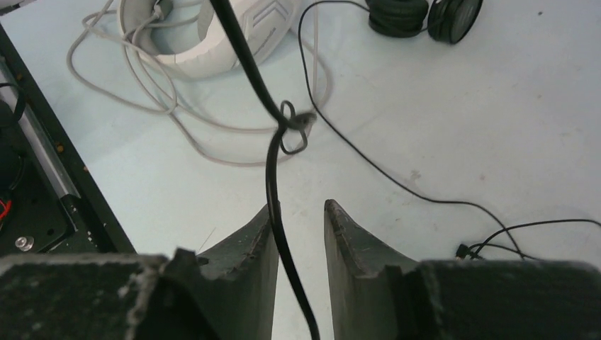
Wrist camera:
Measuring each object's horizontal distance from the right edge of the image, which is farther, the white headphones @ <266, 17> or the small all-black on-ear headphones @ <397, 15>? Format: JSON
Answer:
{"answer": "the white headphones"}
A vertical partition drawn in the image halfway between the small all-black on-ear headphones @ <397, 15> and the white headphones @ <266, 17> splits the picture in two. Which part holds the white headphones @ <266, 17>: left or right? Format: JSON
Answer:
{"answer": "left"}
